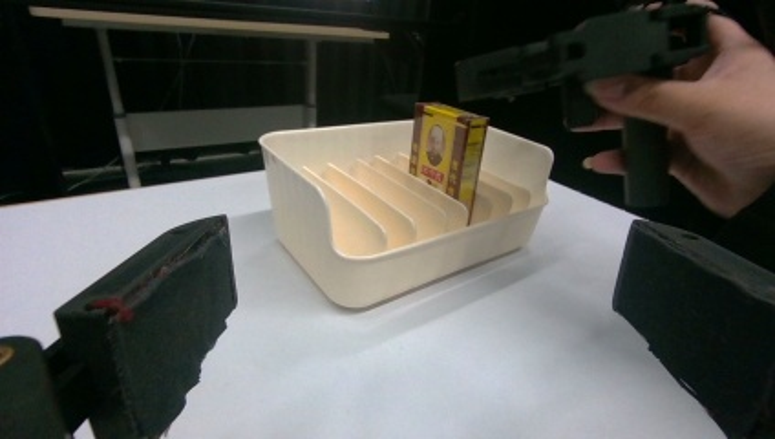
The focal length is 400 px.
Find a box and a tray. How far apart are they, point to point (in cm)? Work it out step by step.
Box: pixel (448, 156), depth ≈ 30.8 cm
Tray: pixel (366, 266), depth ≈ 25.3 cm
Offset in the image plane ≈ 9.9 cm
Depth offset = 30.8 - 25.3 = 5.5 cm
Distance = √(offset in the image plane² + depth offset²) = √(9.9² + 5.5²) = 11.3 cm
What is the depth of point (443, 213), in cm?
30.0
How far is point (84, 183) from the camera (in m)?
1.727
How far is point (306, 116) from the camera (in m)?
1.881
